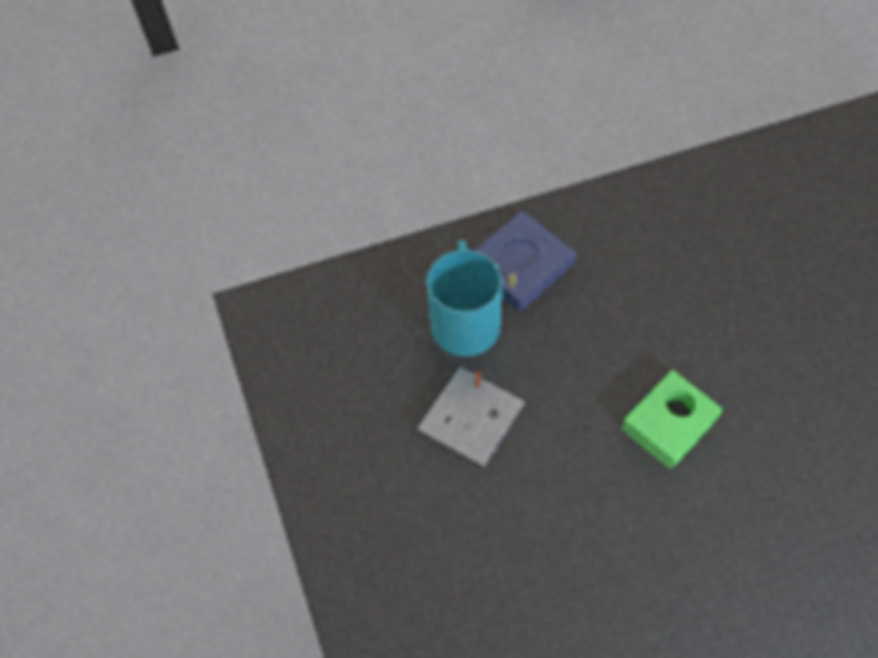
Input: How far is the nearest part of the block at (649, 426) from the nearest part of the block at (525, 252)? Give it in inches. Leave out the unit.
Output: 7.2
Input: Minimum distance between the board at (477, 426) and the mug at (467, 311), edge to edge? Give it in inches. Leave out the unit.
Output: 0.8
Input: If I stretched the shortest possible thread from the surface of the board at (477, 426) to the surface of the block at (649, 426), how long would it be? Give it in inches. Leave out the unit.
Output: 4.4
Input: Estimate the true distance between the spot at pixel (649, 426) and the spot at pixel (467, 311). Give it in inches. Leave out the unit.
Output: 9.1
